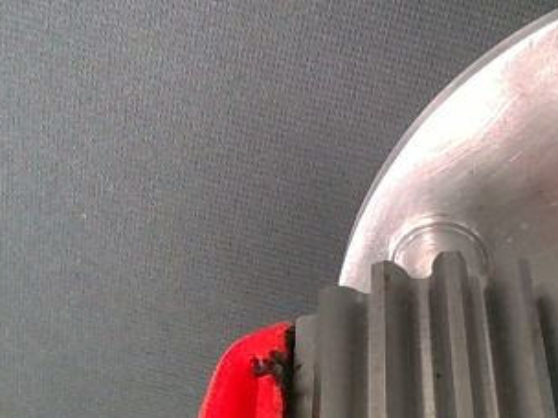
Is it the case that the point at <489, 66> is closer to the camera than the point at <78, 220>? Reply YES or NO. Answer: YES
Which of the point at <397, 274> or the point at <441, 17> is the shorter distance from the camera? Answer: point at <397, 274>
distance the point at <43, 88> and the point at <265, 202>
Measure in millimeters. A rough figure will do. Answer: 42
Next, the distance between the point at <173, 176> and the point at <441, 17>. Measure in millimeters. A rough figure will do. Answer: 54
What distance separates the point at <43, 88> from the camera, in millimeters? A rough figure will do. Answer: 128
